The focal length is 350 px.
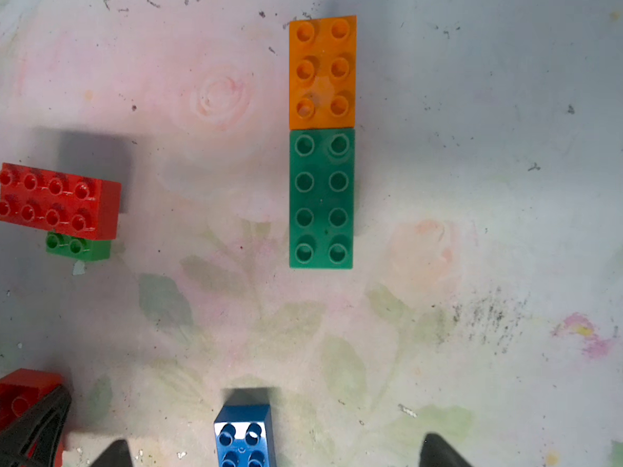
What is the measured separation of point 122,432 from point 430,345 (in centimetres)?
21.2

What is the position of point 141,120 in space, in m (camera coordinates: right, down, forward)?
(-0.110, -0.068, 0.220)

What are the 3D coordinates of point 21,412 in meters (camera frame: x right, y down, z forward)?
(-0.188, 0.108, 0.204)

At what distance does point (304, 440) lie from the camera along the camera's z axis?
0.224m

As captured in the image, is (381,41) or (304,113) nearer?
(304,113)

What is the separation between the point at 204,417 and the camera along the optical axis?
22.6cm

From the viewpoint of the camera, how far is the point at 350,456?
0.732 feet

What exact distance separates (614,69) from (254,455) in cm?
27.7

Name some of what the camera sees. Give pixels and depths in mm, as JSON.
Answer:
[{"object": "red eight-stud brick", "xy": [59, 201], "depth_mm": 184}, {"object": "blue six-stud brick", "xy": [245, 461], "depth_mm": 205}, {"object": "mat", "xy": [521, 250], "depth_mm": 215}, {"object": "long dark-green brick", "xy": [320, 197], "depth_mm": 177}, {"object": "orange brick", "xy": [323, 72], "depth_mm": 176}, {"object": "small green brick", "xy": [76, 248], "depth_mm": 199}]

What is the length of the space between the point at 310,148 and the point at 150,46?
0.432ft

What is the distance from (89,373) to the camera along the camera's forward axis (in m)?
0.228

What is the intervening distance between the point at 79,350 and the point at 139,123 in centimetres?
15.2

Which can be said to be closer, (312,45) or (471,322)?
(312,45)

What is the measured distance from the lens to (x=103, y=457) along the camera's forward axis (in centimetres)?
7.8

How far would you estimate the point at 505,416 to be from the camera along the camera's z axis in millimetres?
218

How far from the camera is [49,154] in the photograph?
22.4 cm

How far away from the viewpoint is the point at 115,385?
0.747 ft
